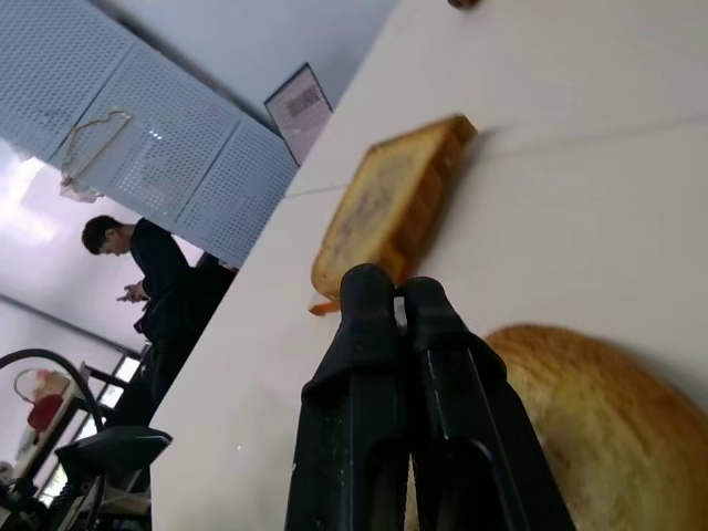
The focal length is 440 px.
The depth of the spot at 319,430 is 63 millimetres.
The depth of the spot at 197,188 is 1468 millimetres.
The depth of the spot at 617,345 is 158 millimetres.
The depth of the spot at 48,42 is 1237 millimetres.
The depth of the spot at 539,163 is 245 millimetres.
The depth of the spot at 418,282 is 98 millimetres.
